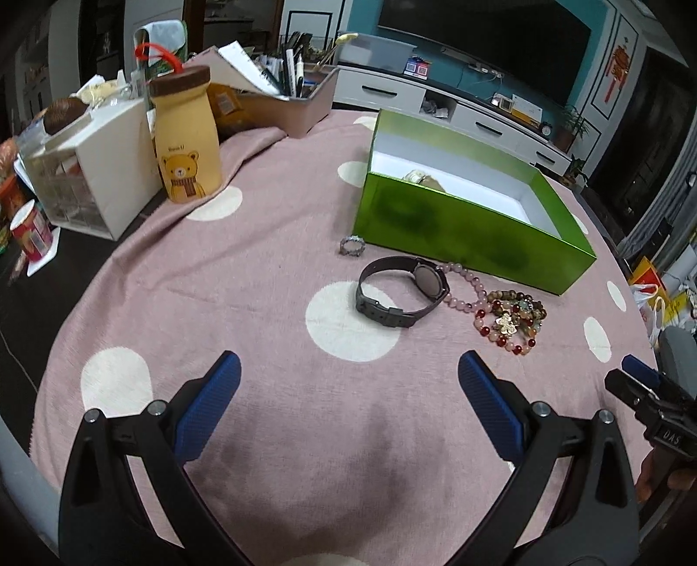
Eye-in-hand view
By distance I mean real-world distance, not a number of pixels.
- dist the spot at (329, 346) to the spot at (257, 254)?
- 9.9 centimetres
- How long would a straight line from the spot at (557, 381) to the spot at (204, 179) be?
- 41.2 centimetres
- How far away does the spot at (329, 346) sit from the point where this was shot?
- 18.0 centimetres
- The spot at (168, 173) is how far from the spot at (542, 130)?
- 249.6 centimetres
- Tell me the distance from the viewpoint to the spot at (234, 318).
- 17.9 centimetres
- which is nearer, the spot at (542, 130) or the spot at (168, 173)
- The spot at (168, 173)
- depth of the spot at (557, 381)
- 18.7 centimetres
